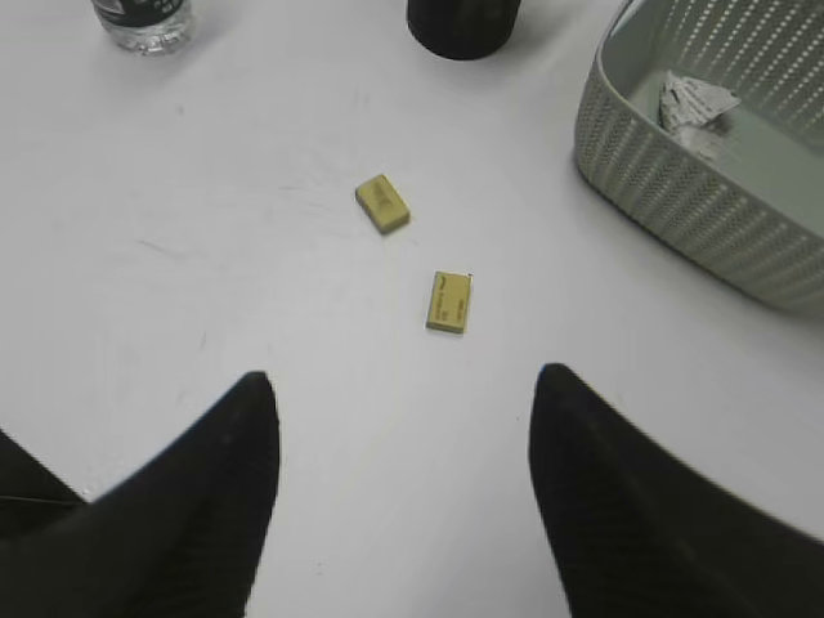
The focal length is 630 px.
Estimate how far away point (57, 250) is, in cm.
36.2
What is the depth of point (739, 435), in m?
0.350
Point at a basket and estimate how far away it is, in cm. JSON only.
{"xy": [744, 215], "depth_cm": 31.4}
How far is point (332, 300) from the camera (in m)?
0.362
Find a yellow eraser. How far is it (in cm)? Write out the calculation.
Pixel: (379, 198)
Edges: (367, 181), (398, 227)
Span in the image = √((398 − 367)² + (227 − 181)²) = 55 px
Physical span ≈ 3.3 cm
Depth = focal length × physical span ÷ span in the image = 630 × 3.3 ÷ 55 = 37.8 cm
